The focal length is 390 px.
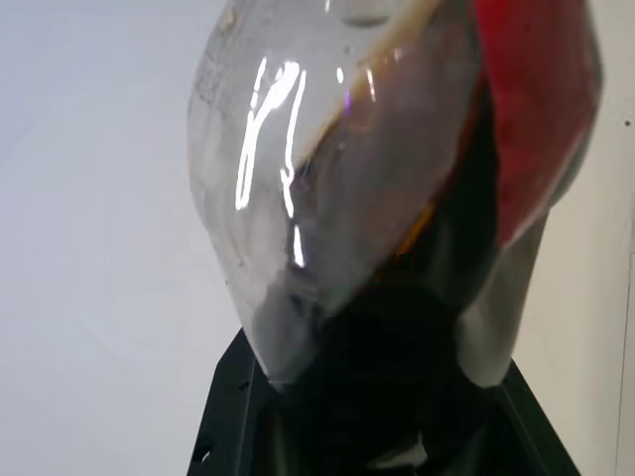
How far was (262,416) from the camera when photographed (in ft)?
0.208

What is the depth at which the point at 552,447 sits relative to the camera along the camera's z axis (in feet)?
0.225

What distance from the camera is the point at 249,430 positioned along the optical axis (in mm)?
61

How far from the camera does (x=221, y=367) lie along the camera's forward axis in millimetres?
76

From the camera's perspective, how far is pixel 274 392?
0.214 feet
